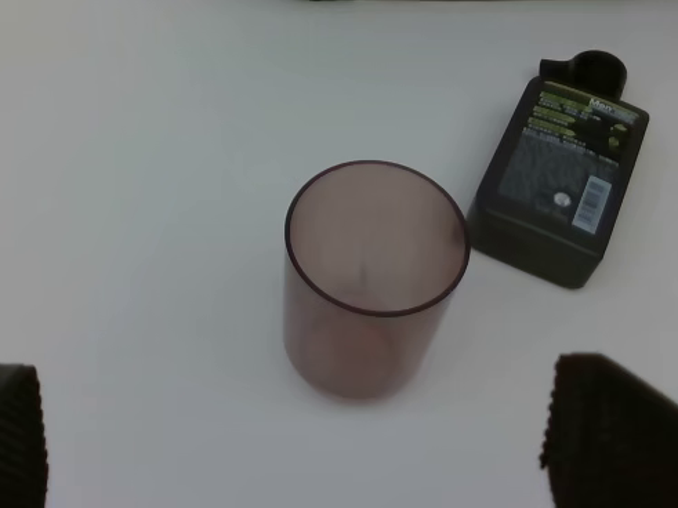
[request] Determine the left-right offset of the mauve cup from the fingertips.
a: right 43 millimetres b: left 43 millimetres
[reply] a
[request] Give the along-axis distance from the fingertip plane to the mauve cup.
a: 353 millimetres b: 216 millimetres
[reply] b
